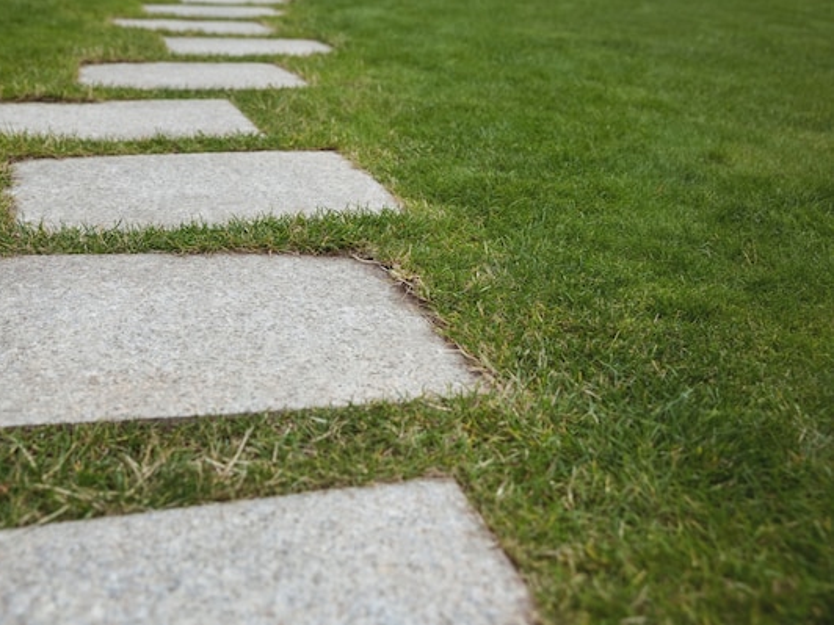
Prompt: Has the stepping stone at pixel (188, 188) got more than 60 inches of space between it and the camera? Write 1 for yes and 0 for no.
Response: 1

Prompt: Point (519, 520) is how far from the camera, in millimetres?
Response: around 1335 millimetres

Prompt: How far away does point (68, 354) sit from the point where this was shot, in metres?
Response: around 1.513 metres

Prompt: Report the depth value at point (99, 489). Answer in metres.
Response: around 1.348 metres

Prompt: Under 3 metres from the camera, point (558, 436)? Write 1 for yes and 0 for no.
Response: 1

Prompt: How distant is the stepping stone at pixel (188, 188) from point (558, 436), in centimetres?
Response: around 82.1 centimetres

